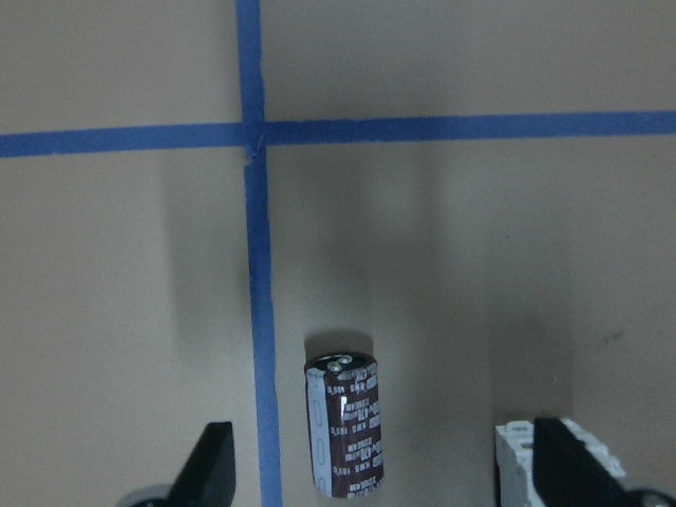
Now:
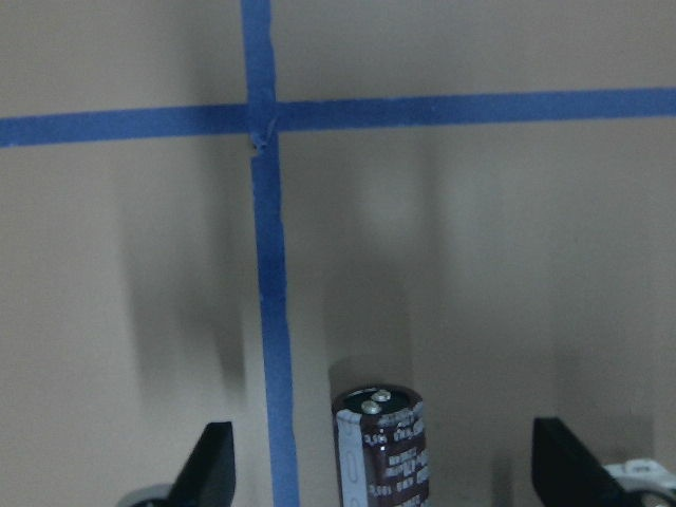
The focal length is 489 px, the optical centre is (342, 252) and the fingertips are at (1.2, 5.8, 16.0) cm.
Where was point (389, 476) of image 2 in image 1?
[346, 420]
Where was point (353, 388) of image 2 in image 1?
[323, 354]
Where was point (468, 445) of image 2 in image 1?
[416, 401]
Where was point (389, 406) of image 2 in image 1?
[349, 365]
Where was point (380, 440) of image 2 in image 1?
[339, 391]
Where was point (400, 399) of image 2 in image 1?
[359, 361]
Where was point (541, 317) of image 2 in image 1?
[477, 298]
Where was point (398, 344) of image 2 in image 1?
[361, 319]
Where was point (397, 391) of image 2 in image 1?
[358, 356]
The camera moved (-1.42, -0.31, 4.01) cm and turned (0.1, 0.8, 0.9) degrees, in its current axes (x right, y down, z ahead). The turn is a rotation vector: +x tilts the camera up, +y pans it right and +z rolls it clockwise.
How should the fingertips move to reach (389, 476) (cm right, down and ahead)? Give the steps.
In image 1: (346, 420)
Lens distortion: small
With the camera's turn undone = (346, 420) rotated by (-0.1, -0.8, -0.9) degrees = (342, 421)
Parallax in y = 421 - 476 = -55 px
Pixels from centre = 421 - 252 = 169 px
Depth = (focal length · move down - pixels from centre · move ahead) / parallax = (489 · (-0.31) - 169 · 4.01) / (-55) = (-151.59 - 677.69) / (-55) = -829.28 / (-55) = 15.1 cm
Right of the camera = (x - centre x) · depth / focal length = (389 - 342) · 15.1 / 489 = 1.5 cm
Down from the camera = (y - centre y) · depth / focal length = (476 - 252) · 15.1 / 489 = 6.9 cm
From the fingertips = (right, down, depth) - fingertips = (1.5, 6.9, 15.1) - (1.2, 5.8, 16.0) = (0.3, 1.1, -0.9) cm
If I closed now, would that point be between the fingertips? yes
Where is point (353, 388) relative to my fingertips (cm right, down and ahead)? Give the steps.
In image 1: (323, 354)
Lens distortion: small
With the camera's turn undone = (323, 354) rotated by (-0.1, -0.8, -0.9) degrees = (318, 355)
Parallax in x = 318 - 353 = -35 px
Pixels from centre = 318 - 342 = -24 px
Depth = (focal length · move right - pixels from centre · move ahead) / parallax = (489 · (-1.42) - (-24) · 4.01) / (-35) = (-694.38 - (-96.24)) / (-35) = -598.14 / (-35) = 17.1 cm
Right of the camera = (x - centre x) · depth / focal length = (353 - 342) · 17.1 / 489 = 0.4 cm
Down from the camera = (y - centre y) · depth / focal length = (388 - 252) · 17.1 / 489 = 4.8 cm
From the fingertips = (right, down, depth) - fingertips = (0.4, 4.8, 17.1) - (1.2, 5.8, 16.0) = (-0.8, -1.0, 1.1) cm
If I closed now, would that point be between the fingertips? maybe
